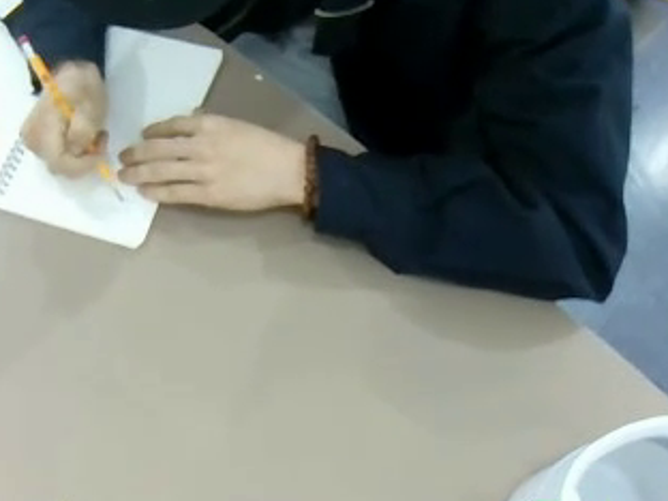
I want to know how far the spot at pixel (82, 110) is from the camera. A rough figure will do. It's roughly 59 centimeters from the lens.
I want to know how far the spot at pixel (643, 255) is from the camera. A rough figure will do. It's roughly 169 centimeters from the lens.
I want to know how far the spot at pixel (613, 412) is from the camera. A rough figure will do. It's roughly 59 centimeters from the lens.
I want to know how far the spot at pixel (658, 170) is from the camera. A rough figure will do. It's roughly 180 centimeters from the lens.
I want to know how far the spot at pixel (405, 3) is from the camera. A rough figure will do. It's roughly 63 centimeters from the lens.
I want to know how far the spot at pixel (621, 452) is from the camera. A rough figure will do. It's roughly 52 centimeters from the lens.
